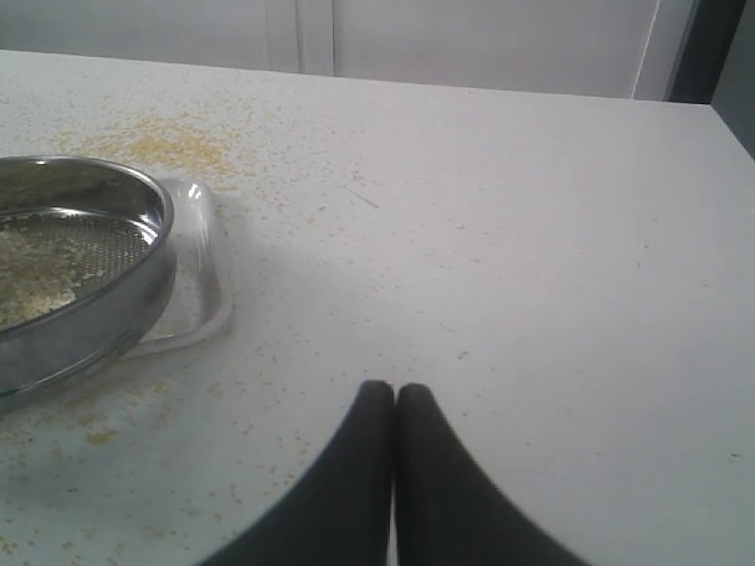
- To measure how far the sieve is from the gripper, holding the tape's zero end at the gripper, which way would the tape run as seen from the camera, left or right?
A: right
B: left
- B: left
- Which direction in the camera image, right or left, would you advise sending the gripper so it ends up farther from the sieve?
A: right
B: left
- A: right
